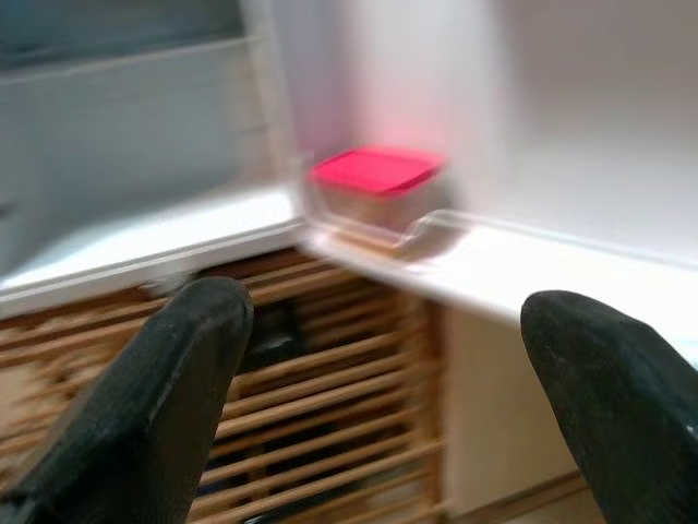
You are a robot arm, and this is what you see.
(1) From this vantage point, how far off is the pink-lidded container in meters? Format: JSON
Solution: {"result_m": 0.305}
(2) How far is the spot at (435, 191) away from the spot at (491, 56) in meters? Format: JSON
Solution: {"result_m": 0.097}
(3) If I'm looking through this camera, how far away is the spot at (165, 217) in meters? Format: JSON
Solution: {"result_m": 0.524}
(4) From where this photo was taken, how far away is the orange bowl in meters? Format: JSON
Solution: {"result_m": null}
